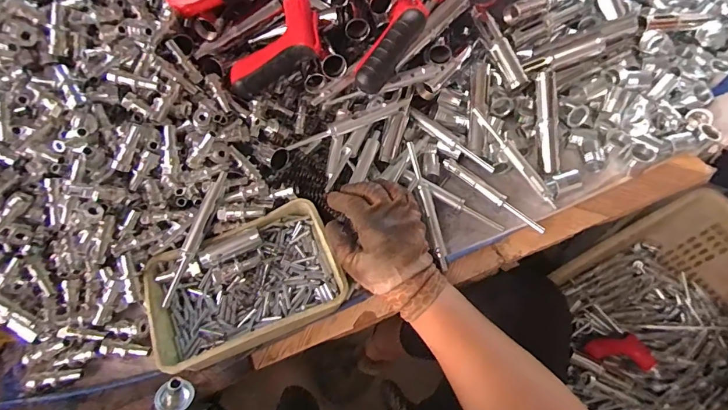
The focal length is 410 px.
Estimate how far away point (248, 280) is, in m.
0.431
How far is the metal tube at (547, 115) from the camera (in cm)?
51.7
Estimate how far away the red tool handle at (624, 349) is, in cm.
79.9
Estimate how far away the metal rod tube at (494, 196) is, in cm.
51.1
